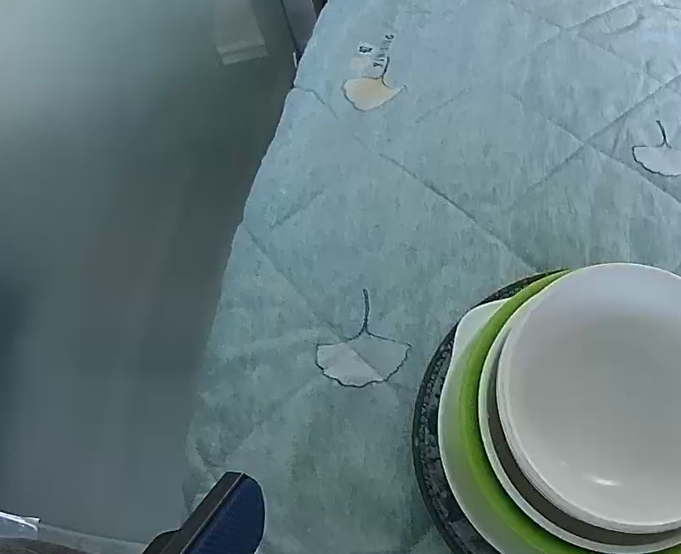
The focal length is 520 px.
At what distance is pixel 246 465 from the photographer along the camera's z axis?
230mm

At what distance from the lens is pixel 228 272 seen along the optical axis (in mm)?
288

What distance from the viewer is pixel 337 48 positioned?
1.203 ft

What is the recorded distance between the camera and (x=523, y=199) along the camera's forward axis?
0.270 m

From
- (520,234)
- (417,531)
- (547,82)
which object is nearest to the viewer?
(417,531)

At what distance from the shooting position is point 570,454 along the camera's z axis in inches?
5.47

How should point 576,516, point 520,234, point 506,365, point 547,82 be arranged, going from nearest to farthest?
1. point 576,516
2. point 506,365
3. point 520,234
4. point 547,82

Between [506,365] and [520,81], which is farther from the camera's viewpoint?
[520,81]

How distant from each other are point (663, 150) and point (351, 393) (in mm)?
235

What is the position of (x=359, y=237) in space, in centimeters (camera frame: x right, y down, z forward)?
(1.0, -2.1, 27.8)

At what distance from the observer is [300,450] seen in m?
0.229

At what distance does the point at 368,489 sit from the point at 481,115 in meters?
0.228

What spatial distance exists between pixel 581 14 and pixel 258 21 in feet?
2.626

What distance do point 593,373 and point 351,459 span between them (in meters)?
0.116

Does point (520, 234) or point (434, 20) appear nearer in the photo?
point (520, 234)

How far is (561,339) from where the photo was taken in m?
0.157

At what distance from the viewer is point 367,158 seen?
1.000ft

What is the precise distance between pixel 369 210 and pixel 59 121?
675 millimetres

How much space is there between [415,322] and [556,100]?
17.9 cm

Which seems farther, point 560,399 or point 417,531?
point 417,531

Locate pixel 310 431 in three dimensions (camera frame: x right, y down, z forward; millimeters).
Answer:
(-15, 69, 232)

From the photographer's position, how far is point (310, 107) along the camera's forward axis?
340mm

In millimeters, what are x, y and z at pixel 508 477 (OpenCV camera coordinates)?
(50, 62, 147)
